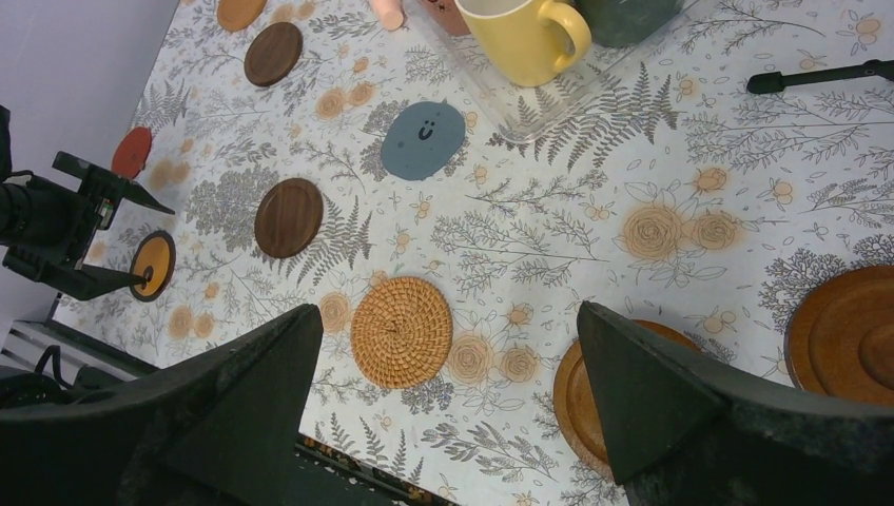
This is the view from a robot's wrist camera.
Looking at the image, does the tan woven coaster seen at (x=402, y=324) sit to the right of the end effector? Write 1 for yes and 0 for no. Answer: 0
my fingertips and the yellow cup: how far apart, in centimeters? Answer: 26.1 cm
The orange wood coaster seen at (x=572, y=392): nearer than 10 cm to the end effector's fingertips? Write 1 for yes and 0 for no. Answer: 0
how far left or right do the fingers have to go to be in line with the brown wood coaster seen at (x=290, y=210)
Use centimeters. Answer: Left: 17.2 cm
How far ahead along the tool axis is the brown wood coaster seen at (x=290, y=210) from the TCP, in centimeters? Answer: 27.0 cm
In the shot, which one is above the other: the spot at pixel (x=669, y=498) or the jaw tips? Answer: The jaw tips
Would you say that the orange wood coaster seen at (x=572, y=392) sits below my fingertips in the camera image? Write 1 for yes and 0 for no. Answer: 1
